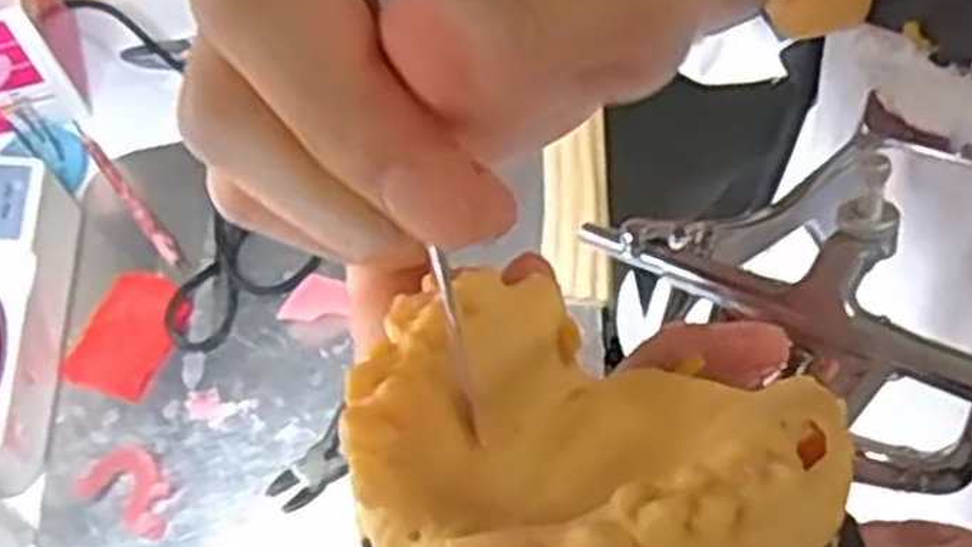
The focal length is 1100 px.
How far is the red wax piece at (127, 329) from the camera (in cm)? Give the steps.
Edges: (162, 274), (94, 394)
Real size ≈ 8.3 cm
Apparent size = √((162 − 94)² + (394 − 274)²) = 138 px
Depth = focal length × real size ÷ apparent size = 1100 × 8.3 ÷ 138 = 66.2 cm
